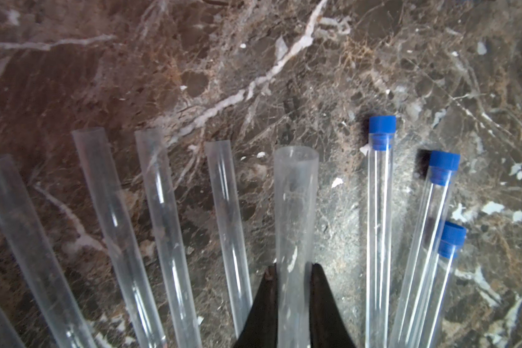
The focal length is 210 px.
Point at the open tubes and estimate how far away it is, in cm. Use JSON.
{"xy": [157, 201], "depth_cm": 13.9}
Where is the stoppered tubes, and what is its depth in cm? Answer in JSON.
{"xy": [379, 201], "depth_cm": 14.5}
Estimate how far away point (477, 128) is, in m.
0.143
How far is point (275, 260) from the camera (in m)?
0.146
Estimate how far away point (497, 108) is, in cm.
14.2
